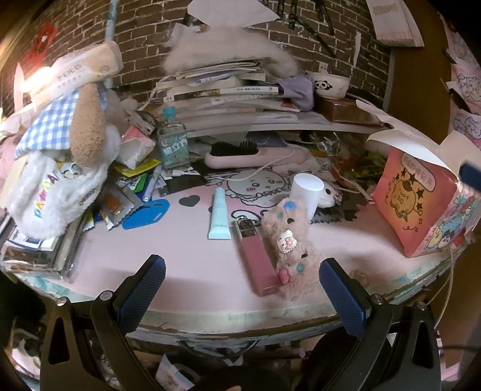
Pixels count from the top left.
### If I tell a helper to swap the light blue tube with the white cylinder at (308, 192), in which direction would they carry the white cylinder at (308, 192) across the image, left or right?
left

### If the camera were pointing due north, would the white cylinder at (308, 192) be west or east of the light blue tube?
east

